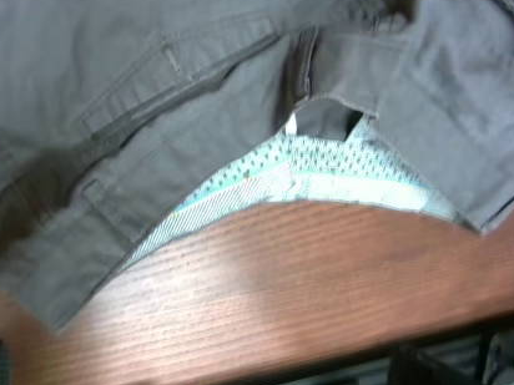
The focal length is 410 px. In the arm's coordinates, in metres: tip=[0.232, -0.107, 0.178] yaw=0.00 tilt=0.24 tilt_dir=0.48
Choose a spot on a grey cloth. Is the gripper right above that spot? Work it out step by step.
Grey cloth: at (51, 107)
Spot straight below the gripper: (141, 178)
Gap right in the picture ≈ -0.051 m
Gap up in the picture ≈ 0.042 m
Picture right, in the arm's axes = (cos(yaw), sin(yaw)) = (cos(0.00), sin(0.00)) = (1.000, 0.000)
Picture up, in the arm's axes = (-sin(yaw), cos(yaw)) = (0.000, 1.000)
Move = gap right × picture right + gap up × picture up = -0.051 × (1.000, 0.000) + 0.042 × (0.000, 1.000) = (-0.051, 0.042) m
Goal = tip + move = (0.232, -0.107) + (-0.051, 0.042) = (0.181, -0.065) m
Length of the move = √((-0.051)² + 0.042²) = 0.066 m
Lined up (within 0.02 m)? 0.066 ≥ 0.02, so no
